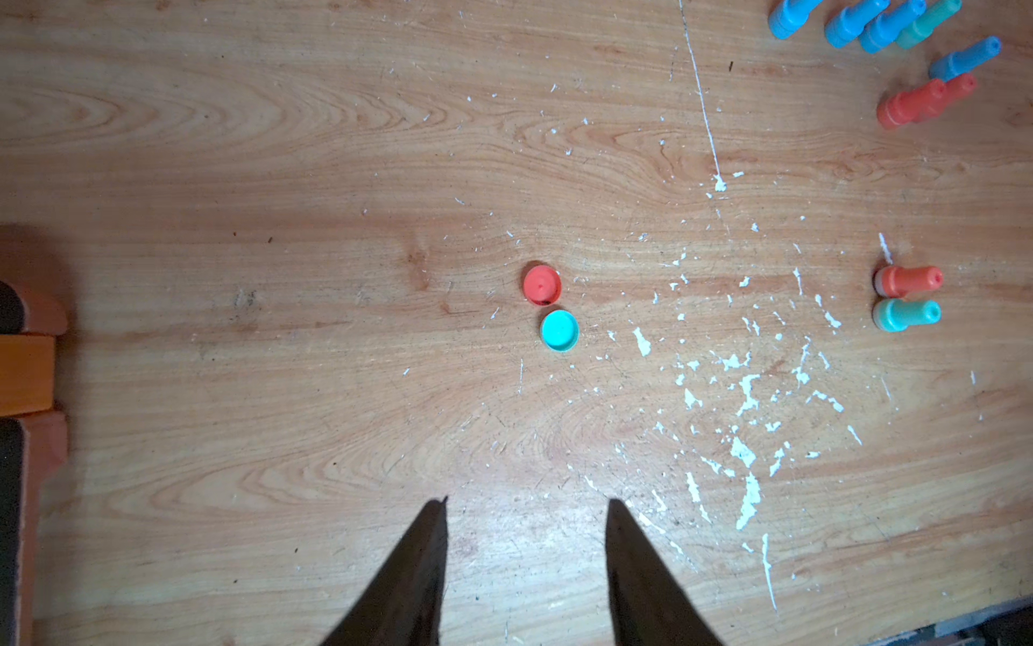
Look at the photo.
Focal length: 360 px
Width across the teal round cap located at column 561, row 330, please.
0.027 m.

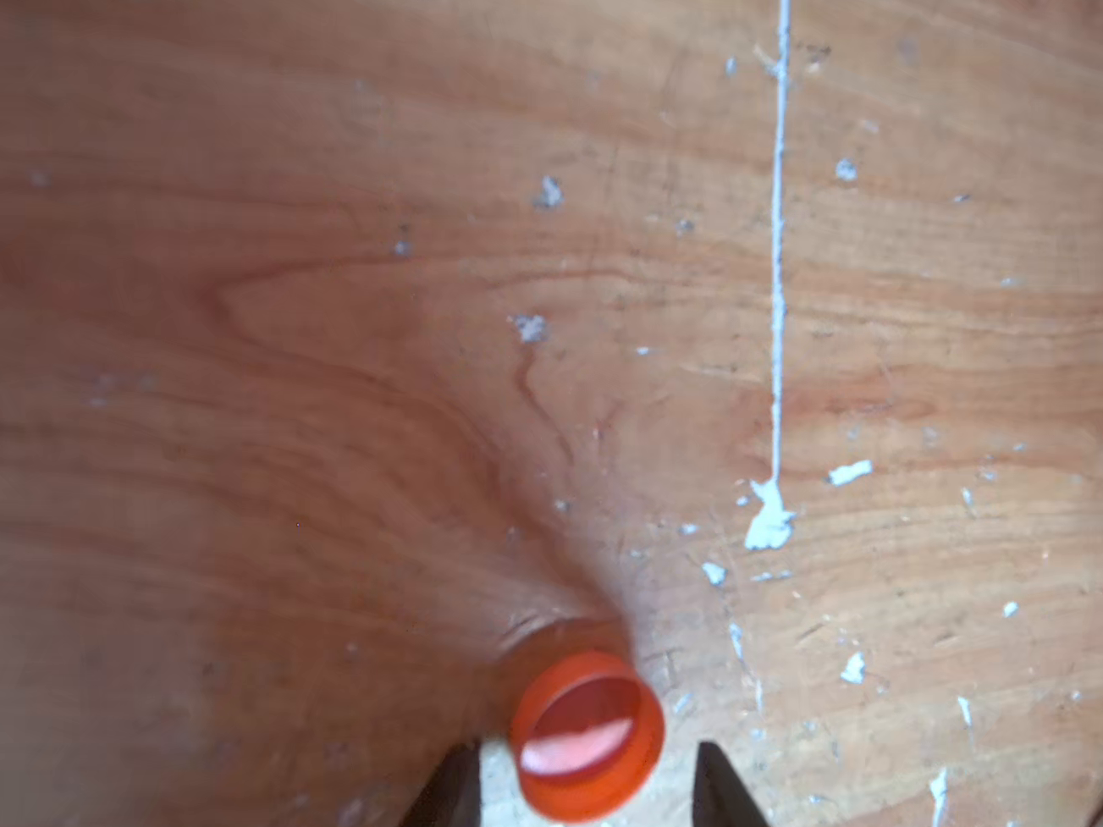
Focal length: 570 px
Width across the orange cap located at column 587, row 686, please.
0.027 m.

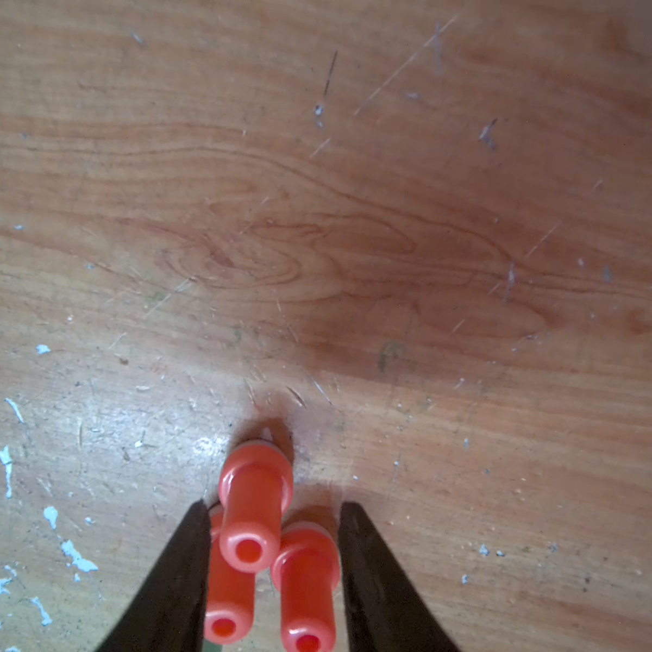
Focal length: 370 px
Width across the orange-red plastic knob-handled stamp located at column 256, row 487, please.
0.021 m.

